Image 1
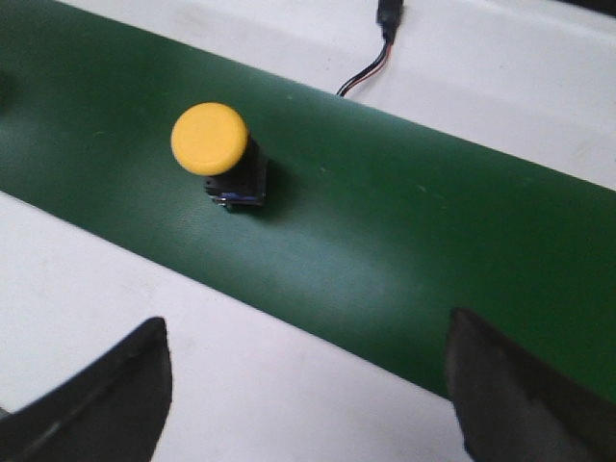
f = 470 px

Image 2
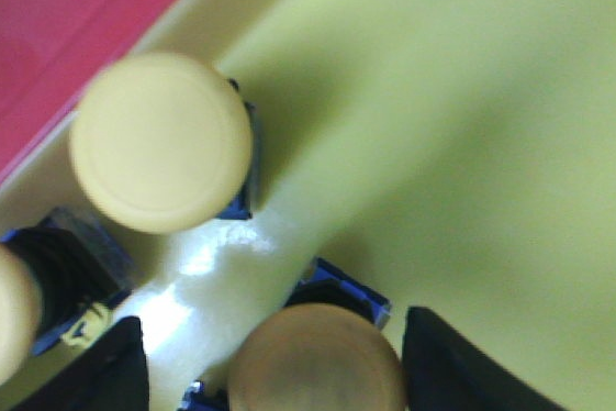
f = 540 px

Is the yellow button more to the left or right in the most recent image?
left
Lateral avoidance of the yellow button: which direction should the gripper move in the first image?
right
